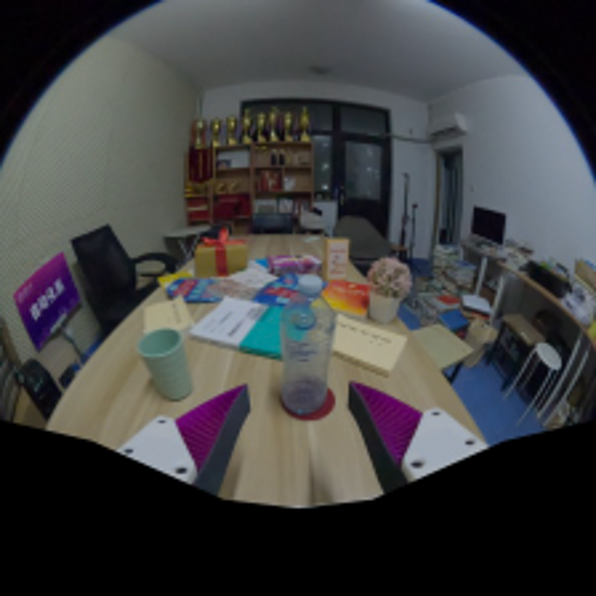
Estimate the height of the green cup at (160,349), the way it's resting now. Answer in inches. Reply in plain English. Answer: It's 4.2 in tall.
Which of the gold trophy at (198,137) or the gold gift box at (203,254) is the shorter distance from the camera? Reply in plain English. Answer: the gold gift box
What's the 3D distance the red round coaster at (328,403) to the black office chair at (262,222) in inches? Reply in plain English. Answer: Looks like 88.2 in.
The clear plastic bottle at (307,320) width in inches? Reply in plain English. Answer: Best guess: 2.3 in.
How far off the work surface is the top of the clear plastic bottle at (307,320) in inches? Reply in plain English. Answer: It reaches 8.6 in.
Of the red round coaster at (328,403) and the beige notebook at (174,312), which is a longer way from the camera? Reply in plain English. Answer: The farther one is the beige notebook.
